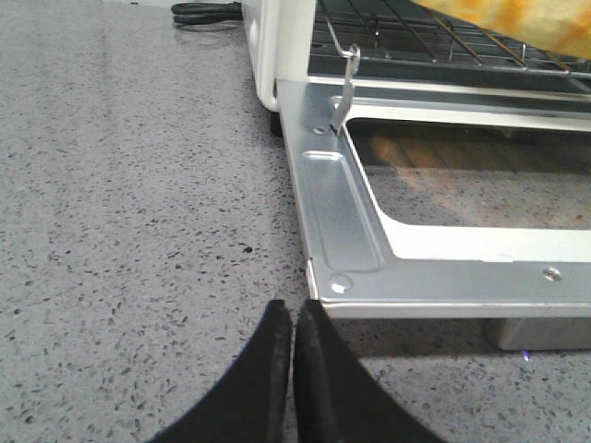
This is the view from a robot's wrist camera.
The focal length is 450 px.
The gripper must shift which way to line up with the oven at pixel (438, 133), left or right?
Pretty sure it's right.
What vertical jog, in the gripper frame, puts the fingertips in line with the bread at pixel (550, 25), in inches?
It's 2.9 in up in the gripper's frame.
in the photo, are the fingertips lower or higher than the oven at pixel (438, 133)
In the photo, the fingertips appear lower than the oven at pixel (438, 133).
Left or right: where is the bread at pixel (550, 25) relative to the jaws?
I'm going with right.
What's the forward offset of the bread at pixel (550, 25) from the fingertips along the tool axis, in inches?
5.8 in forward.
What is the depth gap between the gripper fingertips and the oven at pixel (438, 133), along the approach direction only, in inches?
Looks like 8.2 in.
